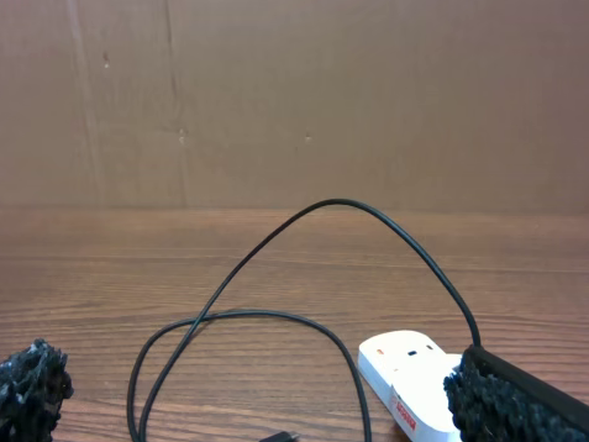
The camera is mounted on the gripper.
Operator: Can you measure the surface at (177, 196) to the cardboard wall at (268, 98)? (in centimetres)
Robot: ~21.5 centimetres
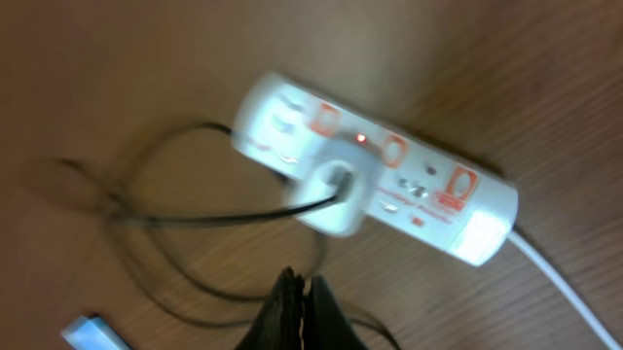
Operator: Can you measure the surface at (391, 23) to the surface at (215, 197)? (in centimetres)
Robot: ~21.6 centimetres
